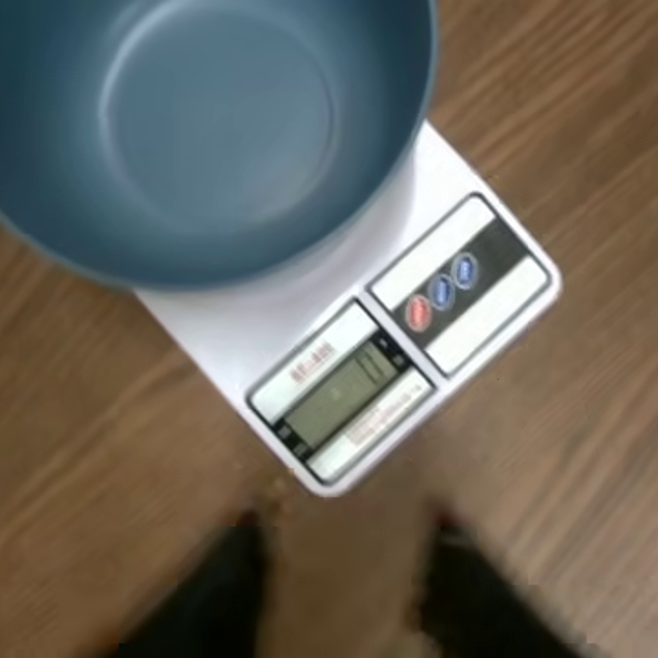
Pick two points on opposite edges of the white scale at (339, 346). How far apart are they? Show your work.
True size: about 15.2 cm
Edges: (229, 402), (483, 182)
Apparent size = sqrt((483 - 229)^2 + (402 - 182)^2) = 336 px
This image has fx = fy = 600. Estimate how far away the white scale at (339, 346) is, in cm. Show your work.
Depth = focal length * true size / apparent size = 600 * 15.2 / 336 = 27.1 cm
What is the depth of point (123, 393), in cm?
28.7
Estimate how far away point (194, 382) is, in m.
0.286
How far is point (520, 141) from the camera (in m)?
0.294
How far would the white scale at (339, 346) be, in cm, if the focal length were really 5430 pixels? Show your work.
Depth = focal length * true size / apparent size = 5430 * 15.2 / 336 = 245.6 cm
